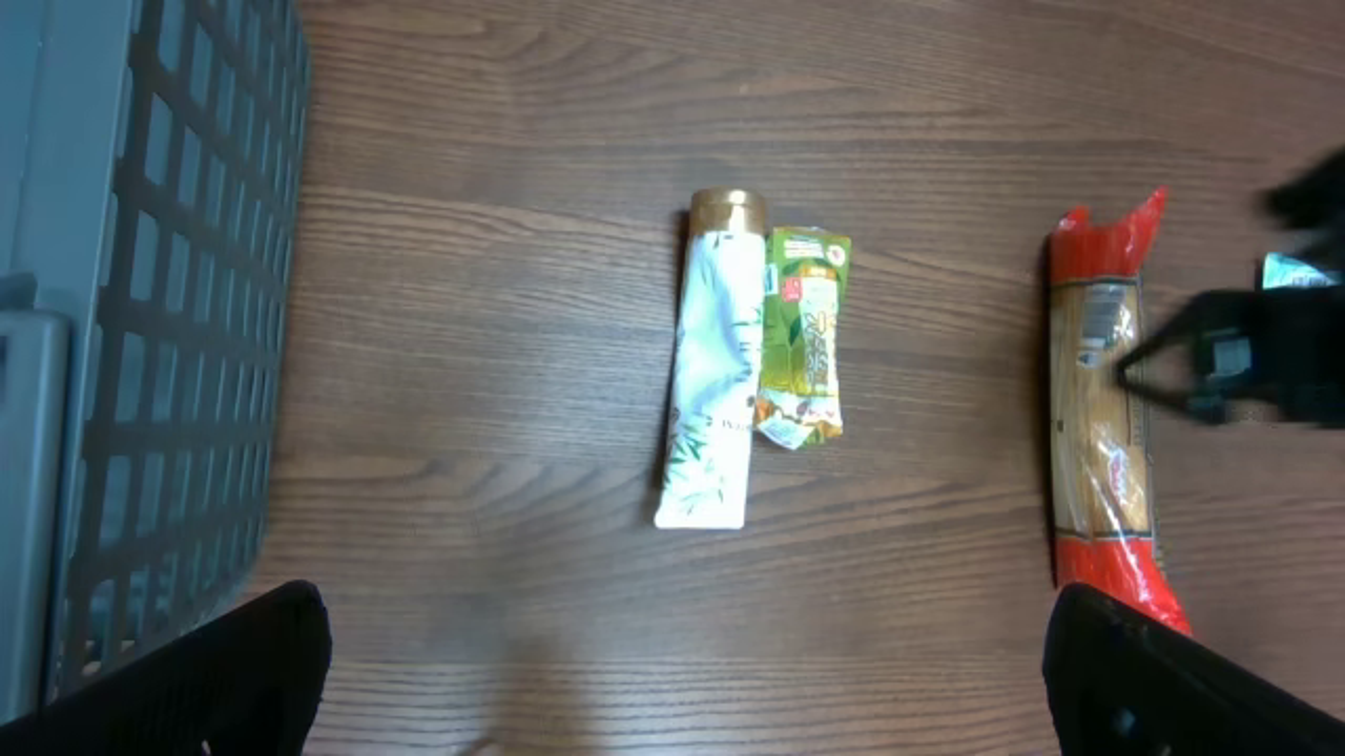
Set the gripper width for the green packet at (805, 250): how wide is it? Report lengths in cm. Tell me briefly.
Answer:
I'd estimate 4.5 centimeters.
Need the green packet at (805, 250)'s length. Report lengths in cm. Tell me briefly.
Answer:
Approximately 13.9 centimeters.
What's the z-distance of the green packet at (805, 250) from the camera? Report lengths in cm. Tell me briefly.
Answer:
Looks like 43.2 centimeters.
